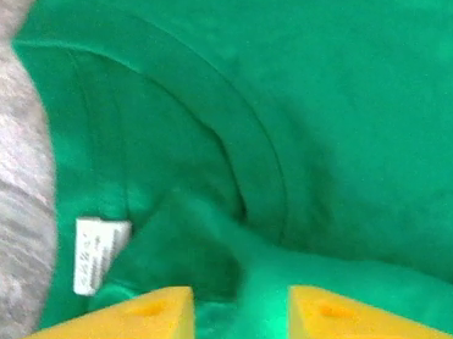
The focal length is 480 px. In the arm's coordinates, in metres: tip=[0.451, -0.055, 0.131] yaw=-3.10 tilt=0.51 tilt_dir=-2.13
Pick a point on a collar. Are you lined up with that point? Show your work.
Collar: at (252, 145)
Going straight down, the gripper lands at: (160, 213)
Gap right in the picture ~ 0.039 m
Gap up in the picture ~ 0.026 m
Picture right, in the arm's axes = (cos(yaw), sin(yaw)) = (cos(-3.10), sin(-3.10)) = (-0.999, -0.042)
Picture up, in the arm's axes = (-sin(yaw), cos(yaw)) = (0.042, -0.999)
Move = gap right * picture right + gap up * picture up = 0.039 * (-0.999, -0.042) + 0.026 * (0.042, -0.999) = (-0.038, -0.028) m
Target = tip + move = (0.451, -0.055) + (-0.038, -0.028) = (0.413, -0.083) m
Length of the move = sqrt((-0.038)**2 + (-0.028)**2) = 0.047 m
Lined up (within 0.02 m)? 0.047 >= 0.02, so no
